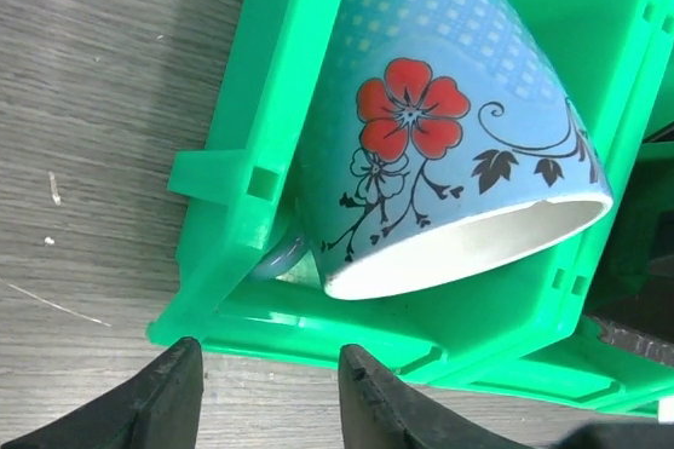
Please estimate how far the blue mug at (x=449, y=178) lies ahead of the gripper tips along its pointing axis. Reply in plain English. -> Looking down the gripper's axis, the fingertips are behind the blue mug at (x=449, y=178) by 12mm.
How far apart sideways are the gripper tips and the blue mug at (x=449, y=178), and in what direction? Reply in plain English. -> For the fingers to line up with the blue mug at (x=449, y=178), the hand should shift 41mm right.
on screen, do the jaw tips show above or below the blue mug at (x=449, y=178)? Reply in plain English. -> The jaw tips appear below the blue mug at (x=449, y=178) in the camera image.
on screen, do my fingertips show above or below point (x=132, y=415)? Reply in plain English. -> In the picture, the fingertips are above point (x=132, y=415).
